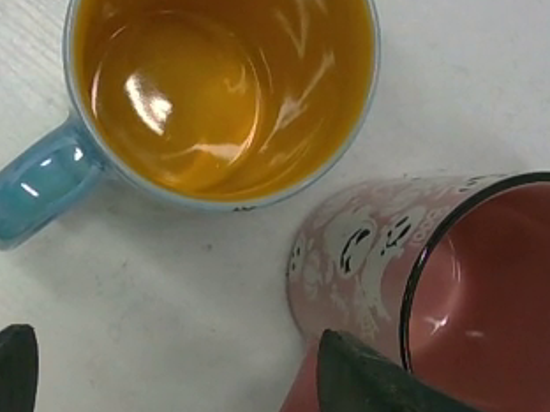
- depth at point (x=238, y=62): 0.290 m.
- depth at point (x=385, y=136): 0.319 m.
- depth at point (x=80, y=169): 0.185 m.
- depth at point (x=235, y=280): 0.301 m.
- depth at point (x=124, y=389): 0.289 m.
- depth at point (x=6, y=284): 0.275 m.
